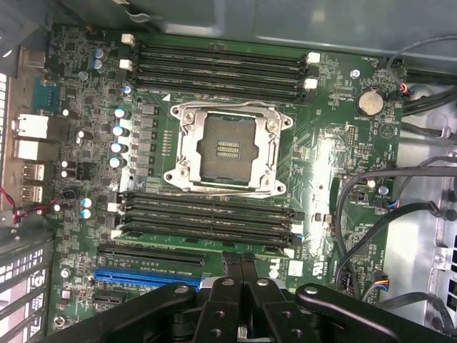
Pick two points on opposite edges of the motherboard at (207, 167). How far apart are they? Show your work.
True size: about 29.3 cm
Edges: (55, 179), (396, 153)
Apparent size = sqrt((396 - 55)^2 + (179 - 153)^2) = 342 px
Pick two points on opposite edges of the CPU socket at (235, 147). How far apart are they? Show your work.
True size: about 8.3 cm
Edges: (178, 142), (278, 152)
Apparent size = sqrt((278 - 178)^2 + (152 - 142)^2) = 100 px
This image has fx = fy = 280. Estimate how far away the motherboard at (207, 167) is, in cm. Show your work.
Depth = focal length * true size / apparent size = 280 * 29.3 / 342 = 24.0 cm
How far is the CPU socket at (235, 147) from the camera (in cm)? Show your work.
Depth = focal length * true size / apparent size = 280 * 8.3 / 100 = 23.2 cm
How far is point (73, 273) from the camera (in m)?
0.244
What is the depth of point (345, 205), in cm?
23.8
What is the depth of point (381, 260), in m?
0.240
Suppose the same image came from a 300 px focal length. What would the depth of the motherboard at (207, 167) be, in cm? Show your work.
Depth = focal length * true size / apparent size = 300 * 29.3 / 342 = 25.7 cm
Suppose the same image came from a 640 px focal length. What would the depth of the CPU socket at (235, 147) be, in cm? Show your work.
Depth = focal length * true size / apparent size = 640 * 8.3 / 100 = 53.1 cm
